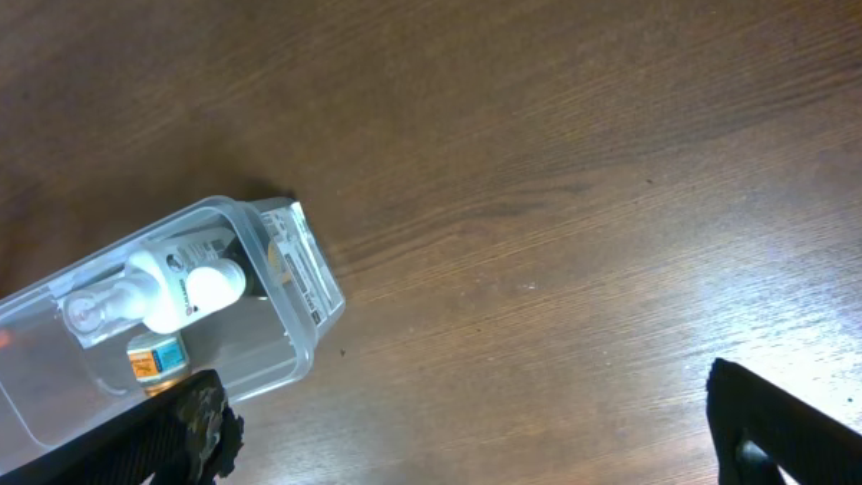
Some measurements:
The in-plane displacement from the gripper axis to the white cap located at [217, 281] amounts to 14.3 cm to the left and 7.9 cm down.
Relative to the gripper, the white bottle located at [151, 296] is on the left.
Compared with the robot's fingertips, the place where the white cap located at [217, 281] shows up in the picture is higher.
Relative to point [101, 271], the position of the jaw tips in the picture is lower.
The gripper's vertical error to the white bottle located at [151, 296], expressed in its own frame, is 9.7 cm down.
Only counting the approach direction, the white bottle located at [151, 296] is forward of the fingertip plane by 18.3 cm.
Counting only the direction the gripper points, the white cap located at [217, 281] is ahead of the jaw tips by 17.2 cm.
